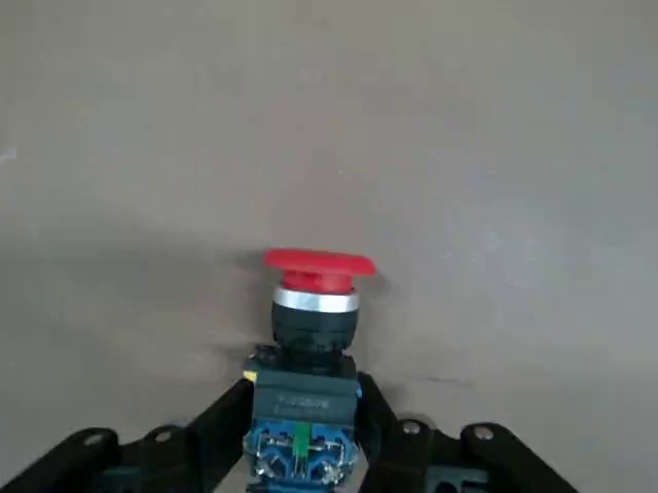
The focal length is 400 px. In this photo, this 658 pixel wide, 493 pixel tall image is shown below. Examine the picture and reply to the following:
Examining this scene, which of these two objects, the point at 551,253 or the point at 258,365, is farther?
the point at 551,253

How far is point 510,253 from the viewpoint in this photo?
0.160 m

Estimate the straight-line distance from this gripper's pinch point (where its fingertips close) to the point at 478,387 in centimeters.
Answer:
6.8

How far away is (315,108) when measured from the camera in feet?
0.521

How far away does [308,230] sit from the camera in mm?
158

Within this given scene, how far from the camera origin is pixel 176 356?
0.506 ft

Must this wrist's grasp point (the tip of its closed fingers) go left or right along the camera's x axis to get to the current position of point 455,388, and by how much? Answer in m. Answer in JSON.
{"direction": "right", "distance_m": 0.059}

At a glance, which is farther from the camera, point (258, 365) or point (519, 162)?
point (519, 162)

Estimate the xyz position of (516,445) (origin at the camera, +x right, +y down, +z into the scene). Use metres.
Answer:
(0.046, 0.049, 0.098)

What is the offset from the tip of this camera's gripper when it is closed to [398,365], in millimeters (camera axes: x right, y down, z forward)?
(35, -8, 2)

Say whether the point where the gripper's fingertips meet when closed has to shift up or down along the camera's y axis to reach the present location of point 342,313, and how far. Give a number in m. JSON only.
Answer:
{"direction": "up", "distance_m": 0.033}

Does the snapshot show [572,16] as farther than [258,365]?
Yes

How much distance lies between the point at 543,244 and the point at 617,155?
0.160 ft

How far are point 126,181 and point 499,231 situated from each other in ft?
0.490

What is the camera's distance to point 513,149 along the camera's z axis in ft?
0.529

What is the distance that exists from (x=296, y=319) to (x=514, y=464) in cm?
7.2

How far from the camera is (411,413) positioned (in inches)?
6.19

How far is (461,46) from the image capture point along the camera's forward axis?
0.162 metres

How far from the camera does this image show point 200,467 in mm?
83

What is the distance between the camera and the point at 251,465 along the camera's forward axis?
0.123m

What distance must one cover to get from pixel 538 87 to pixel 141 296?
0.180 metres

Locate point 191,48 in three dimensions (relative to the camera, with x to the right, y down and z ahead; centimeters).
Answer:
(-5.5, -8.0, 15.7)

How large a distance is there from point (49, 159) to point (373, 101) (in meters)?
0.130

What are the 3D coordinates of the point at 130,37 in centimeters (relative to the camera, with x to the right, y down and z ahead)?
(-7.9, -8.4, 15.7)

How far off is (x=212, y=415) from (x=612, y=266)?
16.2 centimetres
